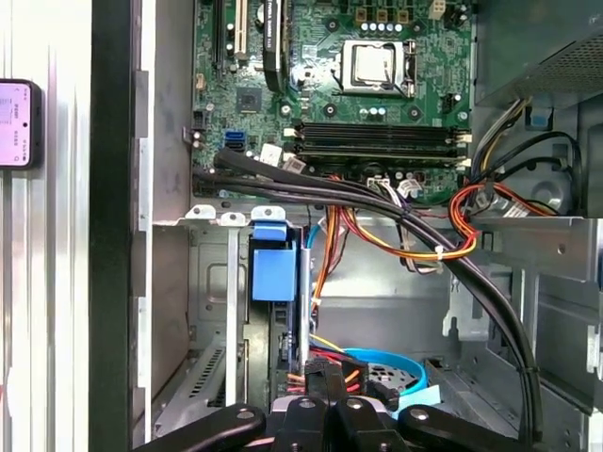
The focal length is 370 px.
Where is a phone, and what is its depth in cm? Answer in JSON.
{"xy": [17, 122], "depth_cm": 32.4}
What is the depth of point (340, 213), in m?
0.27
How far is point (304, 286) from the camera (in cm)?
20.1
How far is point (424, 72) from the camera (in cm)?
32.9
